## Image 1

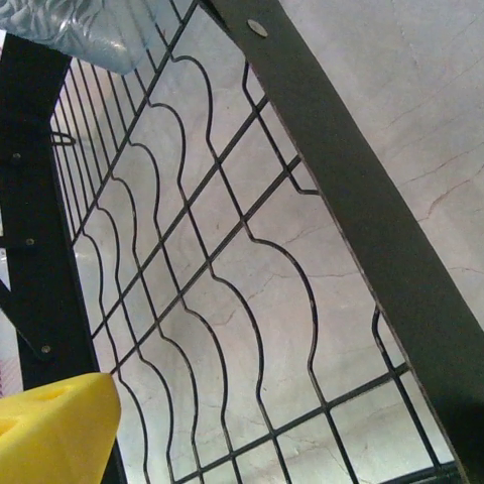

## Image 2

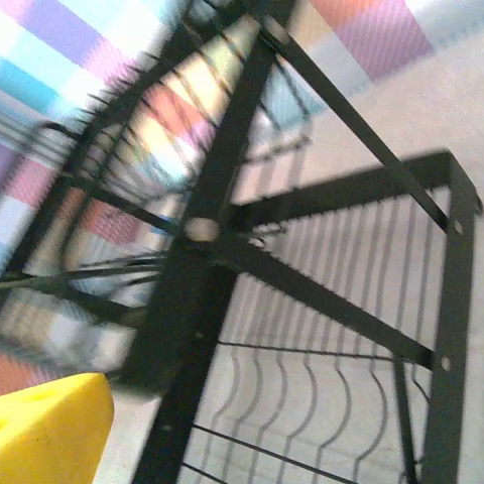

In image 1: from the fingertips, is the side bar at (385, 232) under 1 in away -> No.
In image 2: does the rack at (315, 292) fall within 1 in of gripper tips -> No.
